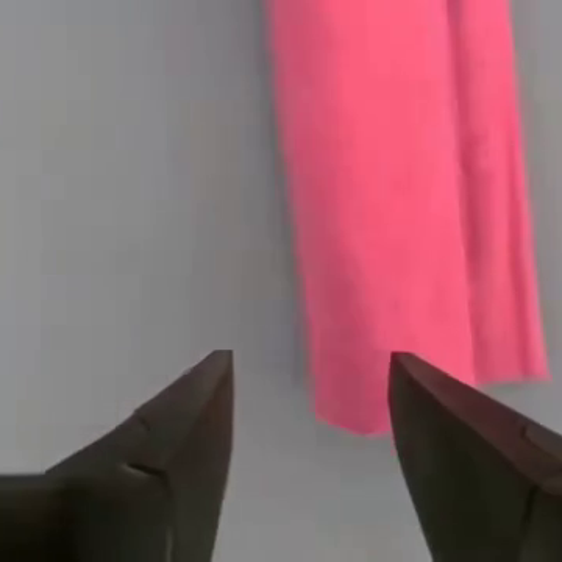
Fingertips: closer than 2 inches to the cloth at x=395, y=67? Return a boolean.
false
